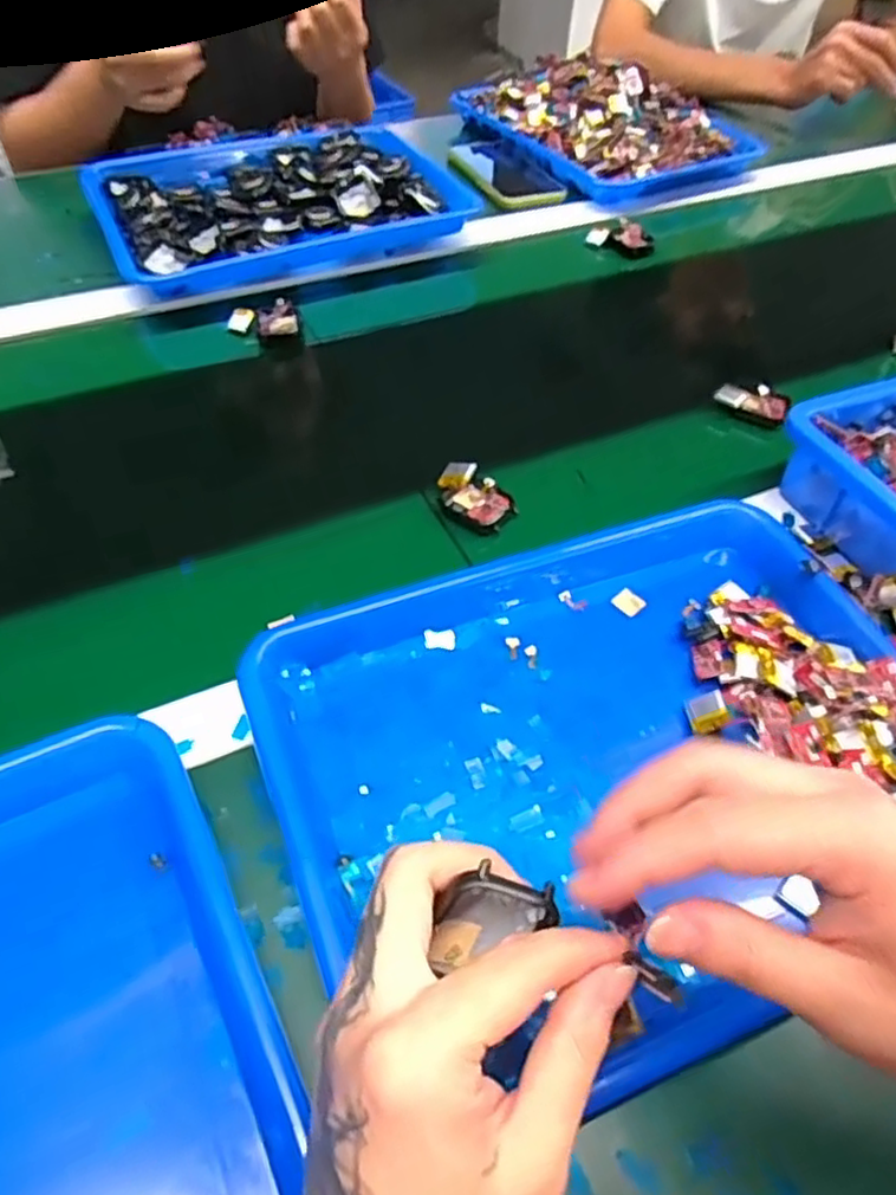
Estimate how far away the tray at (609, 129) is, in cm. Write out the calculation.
Edges: (452, 97), (764, 152)
Actual size ≈ 35.9 cm
Size in the image = √((764 - 452)² + (152 - 97)²) = 317 px
Focal length ≈ 760 px
Distance from the camera = focal length × actual size / size in the image = 760 × 35.9 / 317 = 86.1 cm
